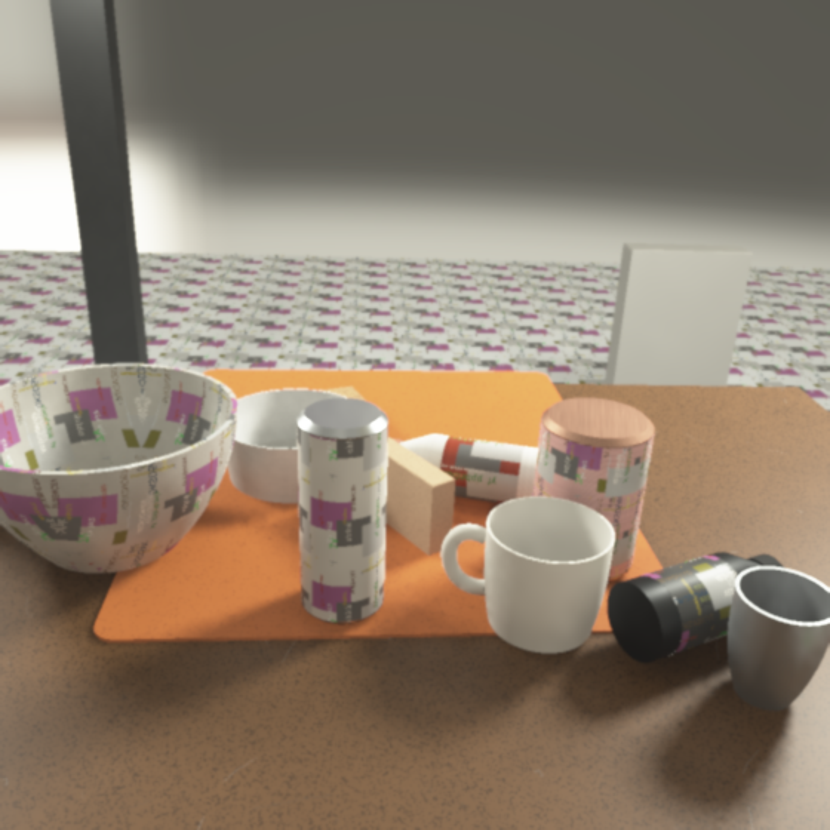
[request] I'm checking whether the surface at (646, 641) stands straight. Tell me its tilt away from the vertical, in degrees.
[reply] 0°
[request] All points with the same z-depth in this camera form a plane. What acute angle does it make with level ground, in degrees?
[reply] 66°
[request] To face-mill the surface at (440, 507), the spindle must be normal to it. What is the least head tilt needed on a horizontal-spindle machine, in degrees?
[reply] 0°
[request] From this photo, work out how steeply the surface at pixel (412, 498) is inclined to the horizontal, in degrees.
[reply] 90°
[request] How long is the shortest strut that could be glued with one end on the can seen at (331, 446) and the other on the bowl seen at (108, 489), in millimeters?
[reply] 66 millimetres
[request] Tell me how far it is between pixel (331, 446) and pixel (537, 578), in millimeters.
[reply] 139 millimetres
